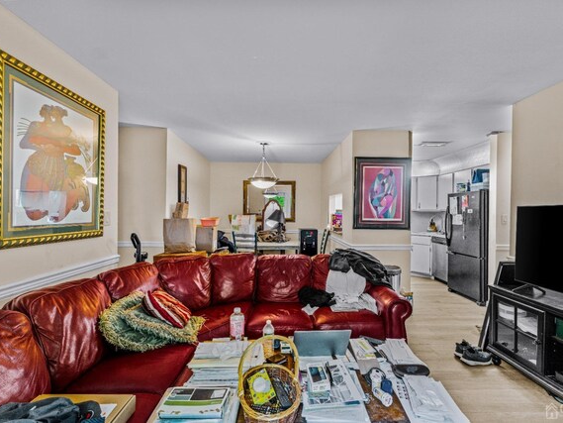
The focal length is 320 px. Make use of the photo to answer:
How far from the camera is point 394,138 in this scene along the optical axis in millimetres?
4583

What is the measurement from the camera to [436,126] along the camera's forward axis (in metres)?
4.26

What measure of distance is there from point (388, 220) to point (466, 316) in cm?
160

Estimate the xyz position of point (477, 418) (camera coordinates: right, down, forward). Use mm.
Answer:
(1309, 1381, 2118)

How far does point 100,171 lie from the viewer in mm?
2958

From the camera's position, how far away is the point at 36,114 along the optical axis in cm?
215

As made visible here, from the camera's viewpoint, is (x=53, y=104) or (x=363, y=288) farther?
(x=363, y=288)

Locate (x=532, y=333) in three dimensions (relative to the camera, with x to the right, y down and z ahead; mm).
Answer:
(2007, 971, 2524)

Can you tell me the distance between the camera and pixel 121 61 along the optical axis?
2.58 m

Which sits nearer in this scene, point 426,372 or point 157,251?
point 426,372

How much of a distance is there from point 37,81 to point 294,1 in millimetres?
1782

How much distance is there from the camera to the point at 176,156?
4930mm

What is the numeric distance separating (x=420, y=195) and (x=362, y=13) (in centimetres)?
582

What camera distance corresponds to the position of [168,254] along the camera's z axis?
3.87 meters

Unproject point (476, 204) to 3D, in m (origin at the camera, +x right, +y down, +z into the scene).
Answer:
(3.04, -0.11, 4.94)

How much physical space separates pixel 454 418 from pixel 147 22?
2614 millimetres

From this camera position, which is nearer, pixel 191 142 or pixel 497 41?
pixel 497 41

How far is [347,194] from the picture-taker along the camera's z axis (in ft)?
16.2

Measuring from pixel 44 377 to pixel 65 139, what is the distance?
1722mm

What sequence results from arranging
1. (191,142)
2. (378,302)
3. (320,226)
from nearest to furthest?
(378,302) → (191,142) → (320,226)

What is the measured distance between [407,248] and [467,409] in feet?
8.41

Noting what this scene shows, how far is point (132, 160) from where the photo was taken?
444 cm

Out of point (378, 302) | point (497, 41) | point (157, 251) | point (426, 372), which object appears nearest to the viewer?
point (426, 372)
